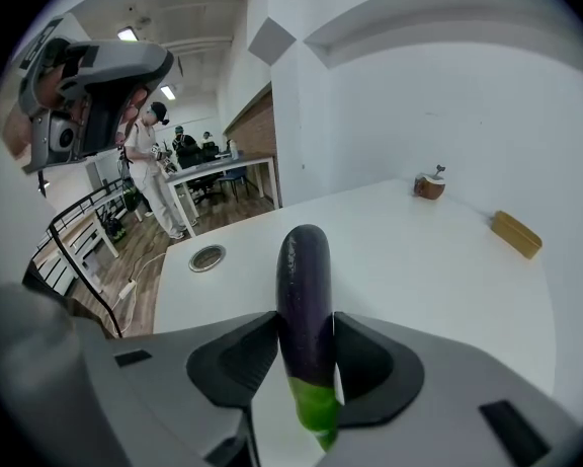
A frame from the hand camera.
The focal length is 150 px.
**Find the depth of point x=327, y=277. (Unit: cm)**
9.5

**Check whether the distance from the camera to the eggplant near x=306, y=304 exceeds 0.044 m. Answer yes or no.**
Yes.

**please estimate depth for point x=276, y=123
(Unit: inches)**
41.3

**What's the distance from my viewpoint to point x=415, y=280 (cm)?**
17.5

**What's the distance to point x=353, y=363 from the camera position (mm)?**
57

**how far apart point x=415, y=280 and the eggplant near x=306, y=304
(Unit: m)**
0.199

